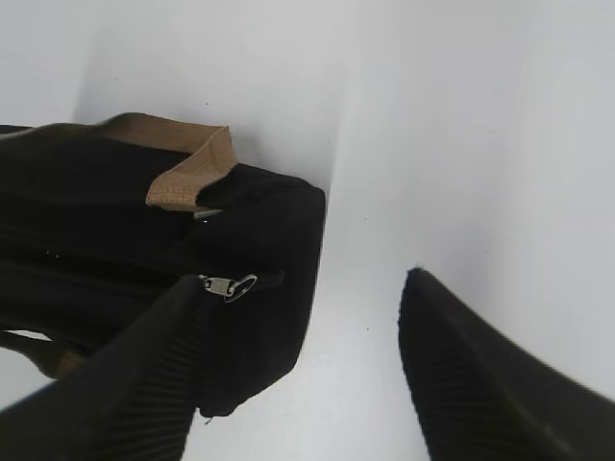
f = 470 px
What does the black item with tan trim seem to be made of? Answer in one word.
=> Fabric
Is the gap between the camera and pixel (255, 267) smaller than 0.21m?
=> No
checking depth order, pixel (469, 125) or pixel (135, 250) nearer the camera?
=> Pixel (135, 250) is nearer the lens.
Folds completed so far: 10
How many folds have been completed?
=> 10 folds
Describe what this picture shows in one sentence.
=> A folded black cloth item with brownish trim and a small shiny metal piece lies on a plain pale surface, with two blurry dark gripper fingers at the bottom.
